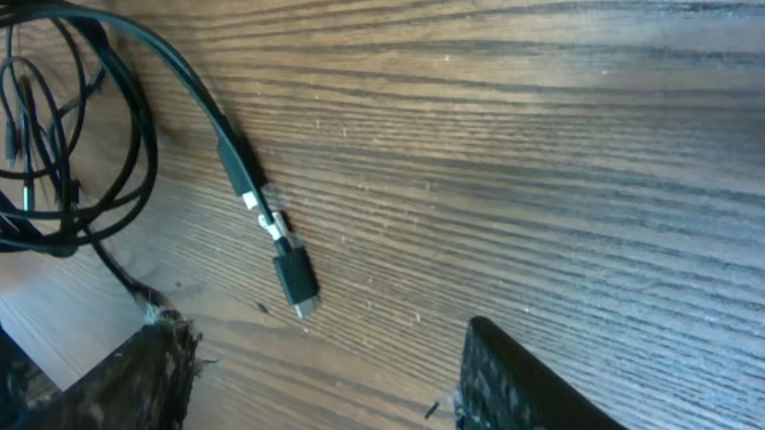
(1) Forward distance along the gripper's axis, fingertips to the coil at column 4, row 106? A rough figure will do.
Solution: 0.32 m
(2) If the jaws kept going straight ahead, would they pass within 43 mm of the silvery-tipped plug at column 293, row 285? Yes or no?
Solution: no
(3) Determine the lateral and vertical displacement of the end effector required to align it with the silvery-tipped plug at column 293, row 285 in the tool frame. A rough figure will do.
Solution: left: 0.02 m, down: 0.07 m
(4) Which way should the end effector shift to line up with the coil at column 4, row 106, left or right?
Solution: left
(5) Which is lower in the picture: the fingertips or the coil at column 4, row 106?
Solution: the fingertips
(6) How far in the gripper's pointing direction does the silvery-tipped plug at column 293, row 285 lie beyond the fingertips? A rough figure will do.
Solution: 0.10 m
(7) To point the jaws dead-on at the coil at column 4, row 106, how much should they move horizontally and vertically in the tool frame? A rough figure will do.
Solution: left: 0.27 m, down: 0.07 m
